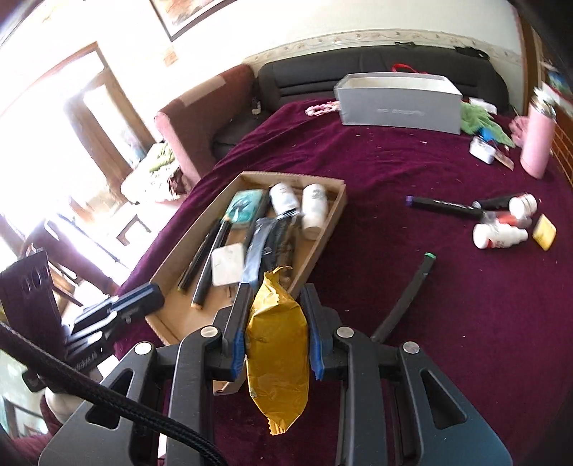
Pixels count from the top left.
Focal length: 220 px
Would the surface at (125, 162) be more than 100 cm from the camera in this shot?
yes
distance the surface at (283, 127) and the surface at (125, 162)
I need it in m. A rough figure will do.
A string stretched from the surface at (283, 127) to the surface at (125, 162) would measure 2.93 m.
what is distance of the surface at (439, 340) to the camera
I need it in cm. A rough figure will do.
Measured from the camera, the surface at (439, 340) is 15 cm away.
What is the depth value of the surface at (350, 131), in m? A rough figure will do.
The distance from the camera to the surface at (350, 131) is 0.43 m.
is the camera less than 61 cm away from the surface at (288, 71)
no
